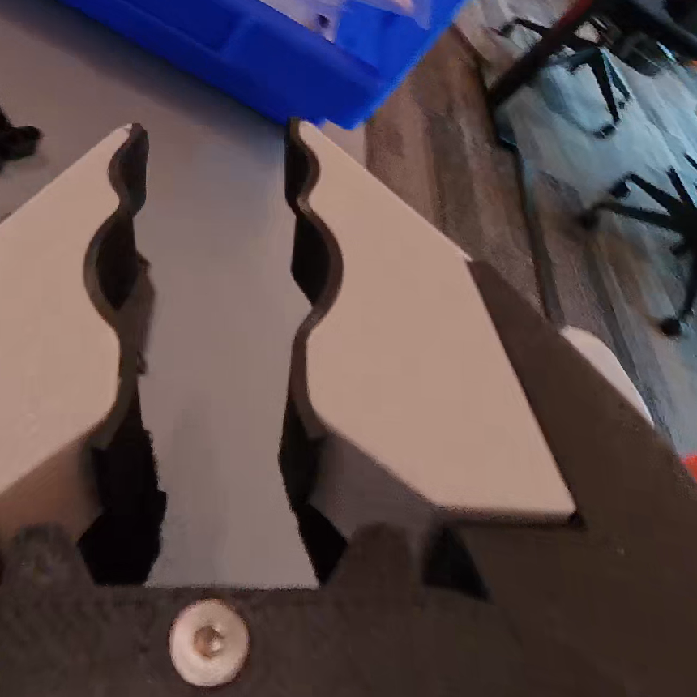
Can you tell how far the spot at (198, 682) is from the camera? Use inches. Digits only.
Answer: 2.1
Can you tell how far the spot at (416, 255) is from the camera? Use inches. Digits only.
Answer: 3.8
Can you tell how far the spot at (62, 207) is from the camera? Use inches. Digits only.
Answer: 3.7
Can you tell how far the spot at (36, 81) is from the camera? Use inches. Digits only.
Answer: 8.4
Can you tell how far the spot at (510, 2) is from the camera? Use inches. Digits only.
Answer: 129.6
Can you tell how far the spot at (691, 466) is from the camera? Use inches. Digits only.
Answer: 58.1
